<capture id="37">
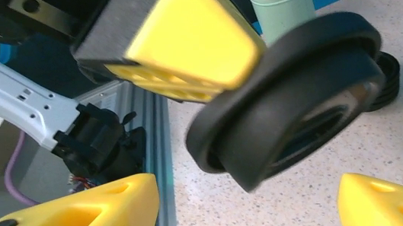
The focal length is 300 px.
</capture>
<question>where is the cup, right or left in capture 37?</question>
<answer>right</answer>
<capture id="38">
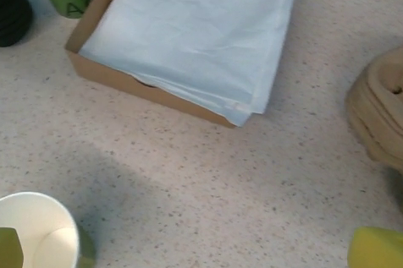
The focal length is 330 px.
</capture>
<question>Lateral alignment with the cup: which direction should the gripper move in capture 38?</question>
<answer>left</answer>
